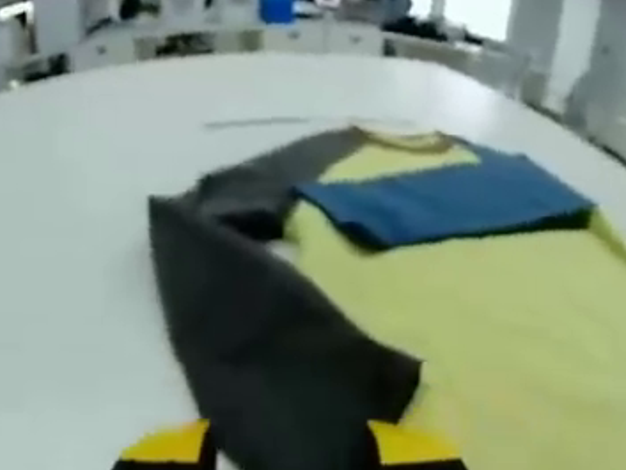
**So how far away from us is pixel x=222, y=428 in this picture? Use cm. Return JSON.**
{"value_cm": 13.3}

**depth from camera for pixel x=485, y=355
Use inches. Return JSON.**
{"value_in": 6.7}

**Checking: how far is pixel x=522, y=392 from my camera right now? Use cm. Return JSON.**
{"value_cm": 15.3}

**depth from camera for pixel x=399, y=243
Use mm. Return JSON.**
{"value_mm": 238}

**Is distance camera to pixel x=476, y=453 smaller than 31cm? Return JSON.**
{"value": true}

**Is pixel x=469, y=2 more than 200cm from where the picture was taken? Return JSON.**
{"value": true}

